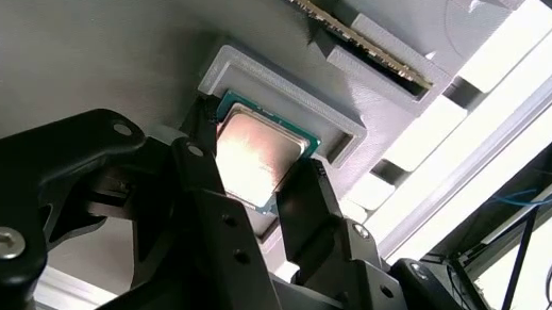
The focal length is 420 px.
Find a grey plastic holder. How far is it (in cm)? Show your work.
Location: (256, 79)
Edges: (212, 63), (358, 145)
Size in pixels = √((358 - 212)² + (145 - 63)²) = 167 px
Actual size ≈ 5.7 cm
Depth = focal length · actual size / size in pixels = 420 · 5.7 / 167 = 14.3 cm
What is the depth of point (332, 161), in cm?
15.0
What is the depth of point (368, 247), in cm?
11.8
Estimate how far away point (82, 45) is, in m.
0.143
